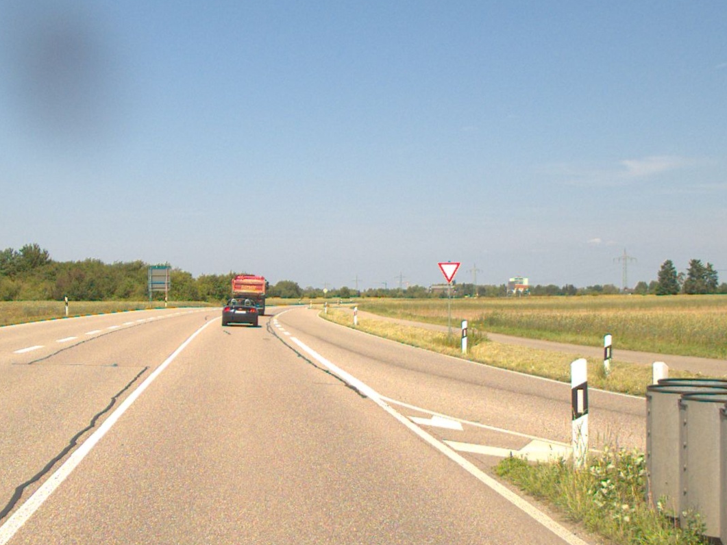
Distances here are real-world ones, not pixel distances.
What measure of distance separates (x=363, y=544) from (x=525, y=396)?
1186cm

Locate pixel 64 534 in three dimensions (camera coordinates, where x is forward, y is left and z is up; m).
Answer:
(6.84, 1.89, -1.58)

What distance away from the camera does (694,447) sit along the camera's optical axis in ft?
23.1

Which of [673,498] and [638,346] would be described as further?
[638,346]

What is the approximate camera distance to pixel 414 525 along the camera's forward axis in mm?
7476

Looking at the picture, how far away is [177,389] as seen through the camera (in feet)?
55.6

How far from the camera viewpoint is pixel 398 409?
1518cm

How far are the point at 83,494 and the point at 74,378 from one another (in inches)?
419

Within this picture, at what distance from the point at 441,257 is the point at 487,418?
26.3 meters

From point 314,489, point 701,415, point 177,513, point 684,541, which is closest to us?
point 684,541

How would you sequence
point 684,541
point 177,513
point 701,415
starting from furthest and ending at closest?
point 177,513 → point 701,415 → point 684,541

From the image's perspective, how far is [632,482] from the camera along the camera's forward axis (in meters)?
8.57

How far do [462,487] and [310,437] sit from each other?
308 centimetres

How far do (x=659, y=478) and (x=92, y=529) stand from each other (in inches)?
150

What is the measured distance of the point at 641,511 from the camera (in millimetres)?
7253

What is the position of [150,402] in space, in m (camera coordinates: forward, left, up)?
(15.02, 2.93, -1.71)

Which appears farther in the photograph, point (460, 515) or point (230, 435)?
point (230, 435)

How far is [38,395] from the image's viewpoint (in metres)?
15.7

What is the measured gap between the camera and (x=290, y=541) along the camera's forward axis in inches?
271

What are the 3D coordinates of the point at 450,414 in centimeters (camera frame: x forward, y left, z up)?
(1486, -115, -181)

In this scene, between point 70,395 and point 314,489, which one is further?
point 70,395

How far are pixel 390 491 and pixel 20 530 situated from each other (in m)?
3.03

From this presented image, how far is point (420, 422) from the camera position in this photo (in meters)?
13.8
